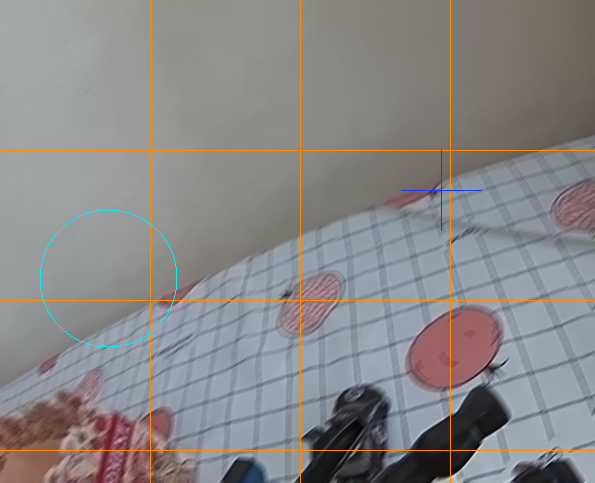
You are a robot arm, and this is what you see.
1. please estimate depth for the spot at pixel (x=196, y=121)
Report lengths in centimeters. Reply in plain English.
Somewhere near 49.8 cm.
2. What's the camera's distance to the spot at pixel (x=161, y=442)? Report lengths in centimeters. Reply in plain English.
31.9 cm.
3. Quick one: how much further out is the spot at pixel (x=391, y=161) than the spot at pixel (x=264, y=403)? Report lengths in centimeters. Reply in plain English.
Roughly 15.8 cm.
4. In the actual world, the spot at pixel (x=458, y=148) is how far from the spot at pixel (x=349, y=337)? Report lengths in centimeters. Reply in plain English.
~26.5 cm
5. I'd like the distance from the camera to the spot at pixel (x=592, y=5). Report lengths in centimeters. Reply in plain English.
Somewhere near 36.8 cm.
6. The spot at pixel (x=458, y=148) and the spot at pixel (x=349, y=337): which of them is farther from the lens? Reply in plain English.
The spot at pixel (x=458, y=148) is further away.
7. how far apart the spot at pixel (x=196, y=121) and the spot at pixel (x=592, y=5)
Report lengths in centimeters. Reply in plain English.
roughly 43.8 cm
